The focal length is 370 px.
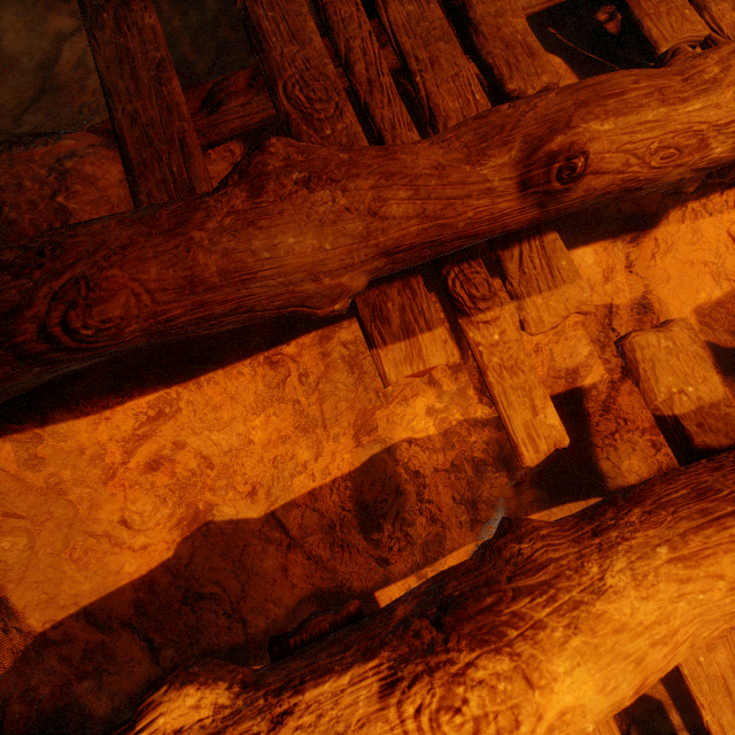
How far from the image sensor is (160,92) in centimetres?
122

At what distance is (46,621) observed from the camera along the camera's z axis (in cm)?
119

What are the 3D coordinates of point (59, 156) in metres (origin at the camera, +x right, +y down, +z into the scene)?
(-0.96, -0.66, 1.15)

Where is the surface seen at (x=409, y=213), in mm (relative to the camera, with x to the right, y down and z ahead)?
(106, -391, 930)

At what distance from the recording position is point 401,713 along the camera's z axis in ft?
2.08

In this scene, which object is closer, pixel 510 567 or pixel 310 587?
pixel 510 567

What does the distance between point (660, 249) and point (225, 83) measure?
1.88m

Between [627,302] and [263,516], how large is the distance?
1.75 metres

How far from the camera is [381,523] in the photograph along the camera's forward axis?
60.4 inches

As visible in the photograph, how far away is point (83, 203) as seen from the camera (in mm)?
1133

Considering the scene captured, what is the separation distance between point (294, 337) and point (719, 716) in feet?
5.53

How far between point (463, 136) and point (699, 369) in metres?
1.06

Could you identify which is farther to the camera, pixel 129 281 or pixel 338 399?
pixel 338 399

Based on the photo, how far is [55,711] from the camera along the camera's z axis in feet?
3.63

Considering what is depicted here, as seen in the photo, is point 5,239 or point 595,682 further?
point 5,239

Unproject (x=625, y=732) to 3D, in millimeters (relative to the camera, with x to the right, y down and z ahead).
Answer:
(1013, 1433, 1444)

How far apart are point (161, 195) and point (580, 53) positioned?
85.1 inches

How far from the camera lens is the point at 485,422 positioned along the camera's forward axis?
5.27 ft

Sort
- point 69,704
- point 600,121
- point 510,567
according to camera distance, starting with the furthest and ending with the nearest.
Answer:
point 69,704
point 600,121
point 510,567

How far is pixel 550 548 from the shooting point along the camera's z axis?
833mm

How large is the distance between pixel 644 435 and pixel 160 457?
1.91 metres

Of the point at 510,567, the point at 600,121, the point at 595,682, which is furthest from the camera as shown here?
the point at 600,121

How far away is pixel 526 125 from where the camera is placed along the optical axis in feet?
3.25
